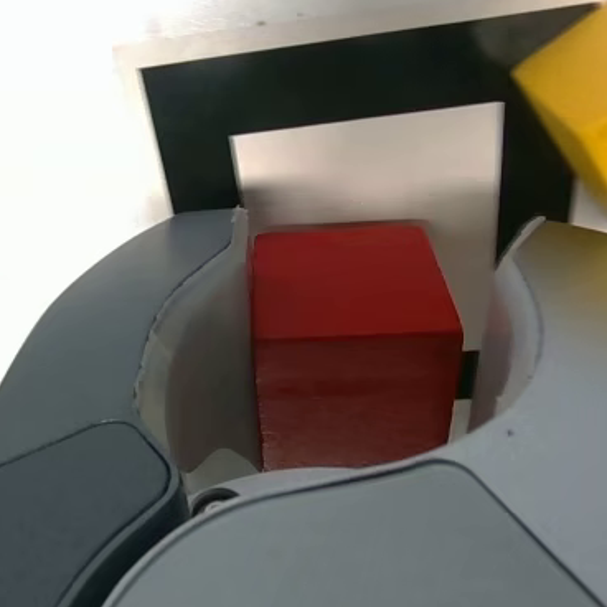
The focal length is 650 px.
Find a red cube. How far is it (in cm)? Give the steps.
Location: (355, 324)
Endpoints: (255, 349), (461, 341)
Size in pixels = sqrt((461 - 255)^2 + (349 - 341)^2) = 206 px
Real size ≈ 3.8 cm
Depth = focal length * real size / size in pixels = 650 * 3.8 / 206 = 12.0 cm
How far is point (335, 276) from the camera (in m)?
0.14
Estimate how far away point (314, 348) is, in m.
0.12
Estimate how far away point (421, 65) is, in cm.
13.9
